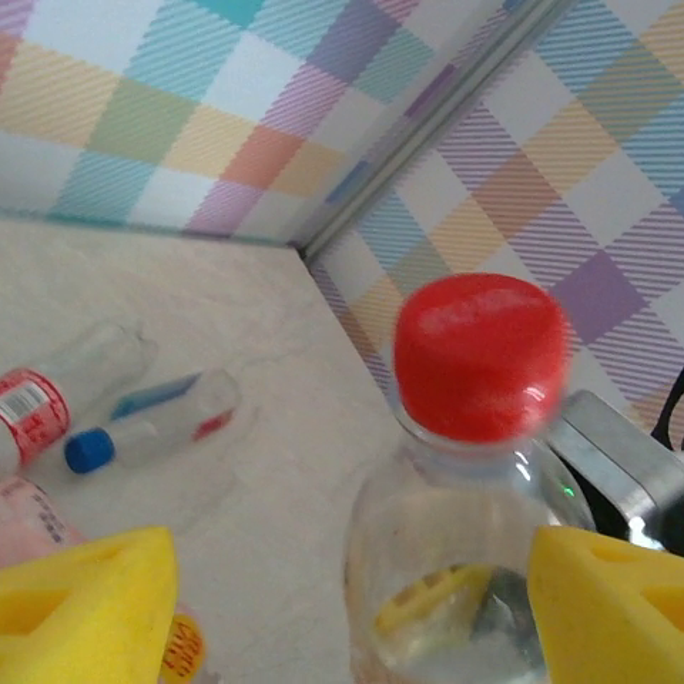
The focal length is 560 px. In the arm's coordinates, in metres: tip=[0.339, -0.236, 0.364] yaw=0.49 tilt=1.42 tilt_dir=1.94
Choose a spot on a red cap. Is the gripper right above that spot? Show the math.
Red cap: at (480, 359)
Going straight down, the gripper lands: below the picture
Error right in the picture: about -0.002 m
Error up in the picture: about 0.017 m
Picture right, in the arm's axes = (cos(yaw), sin(yaw)) = (cos(0.49), sin(0.49)) = (0.882, 0.471)
Picture up, in the arm's axes = (-sin(yaw), cos(yaw)) = (-0.471, 0.882)
Move = error right * picture right + error up * picture up = -0.002 * (0.882, 0.471) + 0.017 * (-0.471, 0.882) = (-0.010, 0.014) m
New position = tip + move = (0.339, -0.236) + (-0.010, 0.014) = (0.329, -0.222) m
Distance to move = sqrt((-0.010)^2 + 0.014^2) = 0.017 m
Lined up (within 0.02 m)? 0.017 < 0.02, so yes
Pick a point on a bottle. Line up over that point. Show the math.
Bottle: at (174, 413)
Going straight down, the gripper lands: below the picture
Error right in the picture: about 0.047 m
Error up in the picture: about 0.288 m
Picture right, in the arm's axes = (cos(yaw), sin(yaw)) = (cos(0.49), sin(0.49)) = (0.882, 0.471)
Picture up, in the arm's axes = (-sin(yaw), cos(yaw)) = (-0.471, 0.882)
Move = error right * picture right + error up * picture up = 0.047 * (0.882, 0.471) + 0.288 * (-0.471, 0.882) = (-0.094, 0.276) m
New position = tip + move = (0.339, -0.236) + (-0.094, 0.276) = (0.245, 0.040) m
Distance to move = sqrt((-0.094)^2 + 0.276^2) = 0.292 m
Lined up before moving (within 0.02 m)? 0.292 >= 0.02, so no
